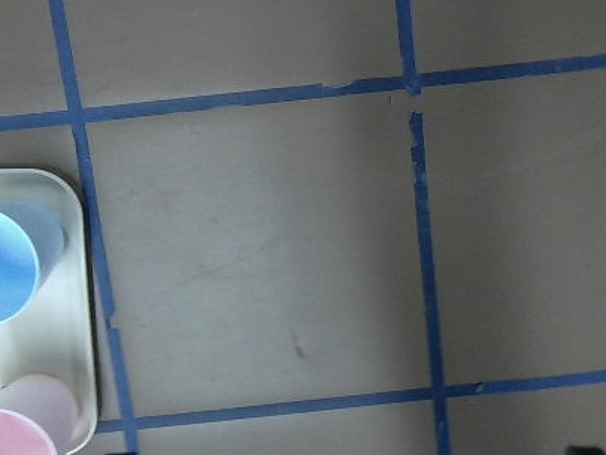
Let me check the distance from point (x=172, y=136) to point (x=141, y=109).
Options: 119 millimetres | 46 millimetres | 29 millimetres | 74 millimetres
29 millimetres

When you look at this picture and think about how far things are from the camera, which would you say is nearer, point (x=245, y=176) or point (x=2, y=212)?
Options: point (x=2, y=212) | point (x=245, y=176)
point (x=2, y=212)

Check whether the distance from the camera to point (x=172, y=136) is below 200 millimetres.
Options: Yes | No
No

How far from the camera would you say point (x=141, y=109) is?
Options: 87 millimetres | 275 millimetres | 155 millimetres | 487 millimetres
487 millimetres

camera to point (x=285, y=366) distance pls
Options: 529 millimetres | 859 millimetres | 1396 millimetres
529 millimetres

